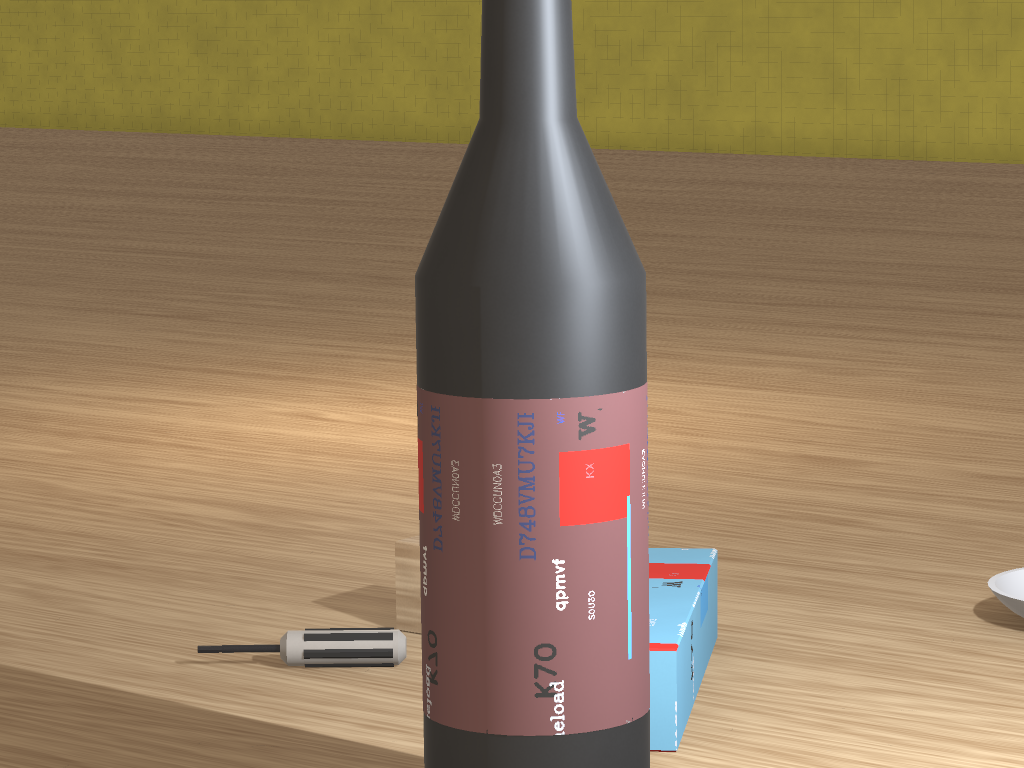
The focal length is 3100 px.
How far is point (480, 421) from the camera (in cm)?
99.2
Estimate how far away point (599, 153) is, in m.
4.114
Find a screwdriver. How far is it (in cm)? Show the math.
Location: (331, 647)
Endpoints: (197, 648), (406, 648)
Apparent span = 406 - 197 = 209 px
True span ≈ 8.6 cm
Distance from the camera = focal length × true span / apparent span = 3100 × 8.6 / 209 = 127.6 cm
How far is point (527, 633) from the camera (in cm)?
99.8
